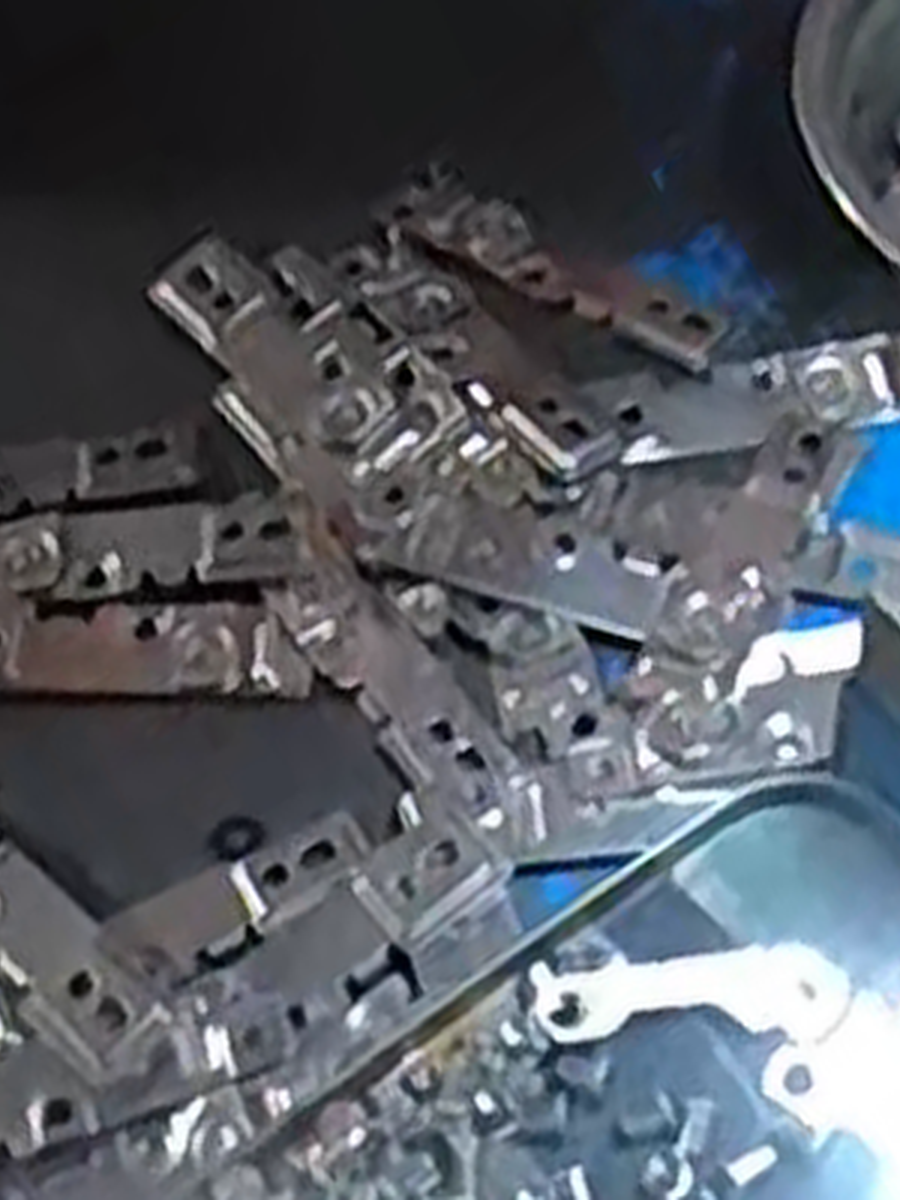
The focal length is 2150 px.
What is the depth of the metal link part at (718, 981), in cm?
32.1
